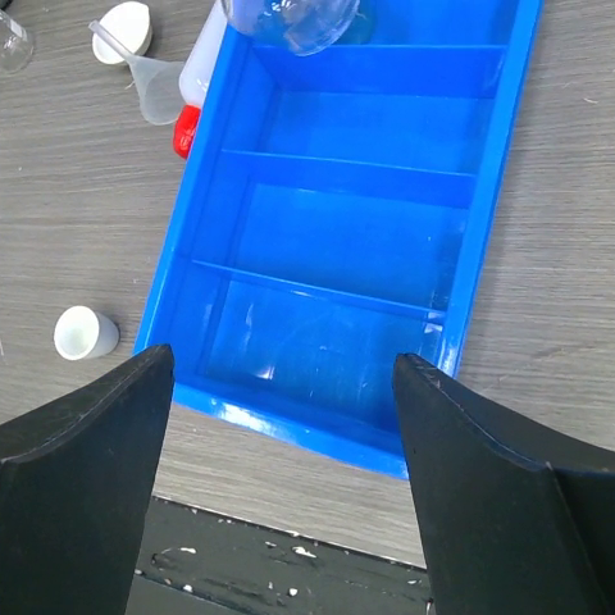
[request] How far should I advance the hand so its fingertips are level with the bottle at column 301, row 26? Reply in plain English.
[reply] Counting only the direction the gripper points, the bottle at column 301, row 26 is ahead of the jaw tips by 22.8 cm.
[request] Would you need to slide right to line up with the blue bin at column 323, row 255? Yes or no?
[reply] yes
[request] Compute the depth of the blue bin at column 323, row 255 in camera coordinates. Reply in plain English.
[reply] In camera coordinates, the blue bin at column 323, row 255 has a depth of 37.9 cm.
